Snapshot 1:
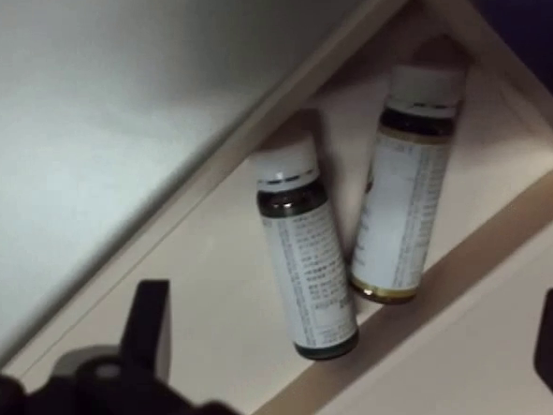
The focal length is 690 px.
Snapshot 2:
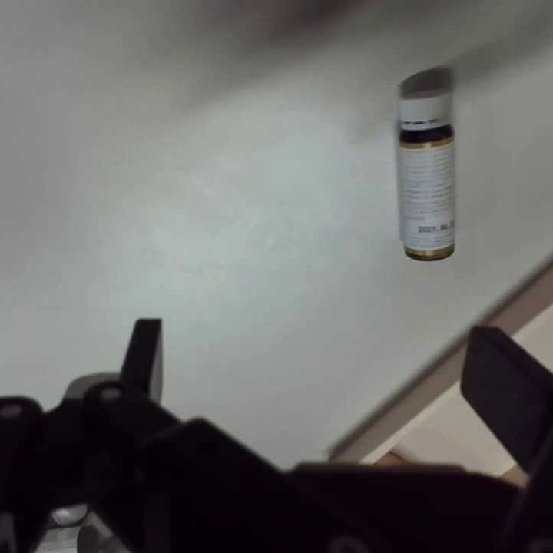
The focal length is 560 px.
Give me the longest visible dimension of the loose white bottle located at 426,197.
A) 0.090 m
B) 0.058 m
A) 0.090 m

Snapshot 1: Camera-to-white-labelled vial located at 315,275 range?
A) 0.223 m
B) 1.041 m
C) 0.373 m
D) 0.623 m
A) 0.223 m

